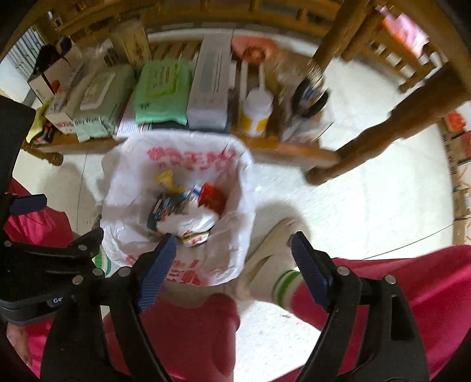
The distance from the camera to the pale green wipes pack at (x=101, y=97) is 0.243 meters.
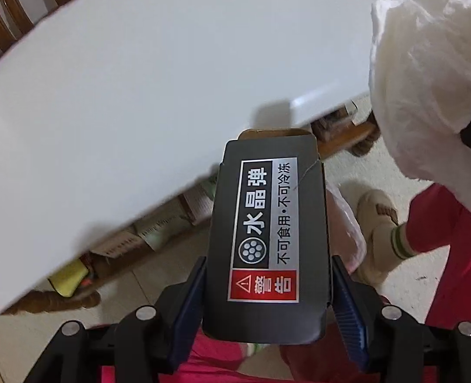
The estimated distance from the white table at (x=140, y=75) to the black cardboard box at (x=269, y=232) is 0.221 meters.
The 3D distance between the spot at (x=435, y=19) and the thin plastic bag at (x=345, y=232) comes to 0.460 meters.
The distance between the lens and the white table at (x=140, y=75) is 0.243 meters.
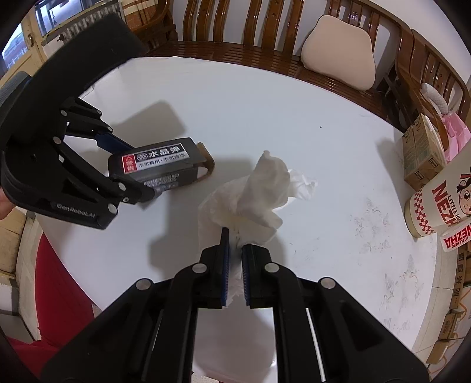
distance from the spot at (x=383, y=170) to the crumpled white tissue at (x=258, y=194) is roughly 0.240 meters
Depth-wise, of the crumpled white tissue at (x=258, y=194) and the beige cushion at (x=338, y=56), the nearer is the crumpled white tissue.
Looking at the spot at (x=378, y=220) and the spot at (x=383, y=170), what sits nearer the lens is the spot at (x=378, y=220).
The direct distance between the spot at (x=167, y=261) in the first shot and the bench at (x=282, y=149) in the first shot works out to 0.300 meters.
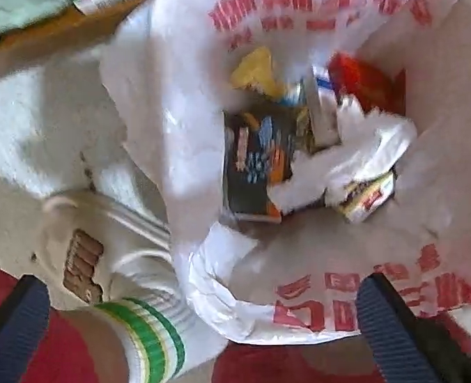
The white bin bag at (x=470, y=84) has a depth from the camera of 0.256 meters.
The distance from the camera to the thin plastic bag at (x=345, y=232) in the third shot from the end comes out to 0.472 meters.
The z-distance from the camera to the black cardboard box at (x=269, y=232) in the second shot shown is 0.108 meters.
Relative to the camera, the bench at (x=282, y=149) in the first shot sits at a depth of 0.336 meters.
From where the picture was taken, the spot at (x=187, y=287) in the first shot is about 0.421 meters away.
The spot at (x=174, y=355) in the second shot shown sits 0.068 meters from the camera.
